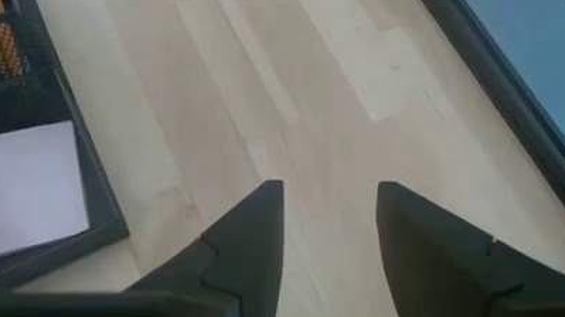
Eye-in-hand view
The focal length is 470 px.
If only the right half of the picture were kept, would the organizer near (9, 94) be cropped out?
Yes
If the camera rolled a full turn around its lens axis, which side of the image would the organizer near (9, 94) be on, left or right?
Left
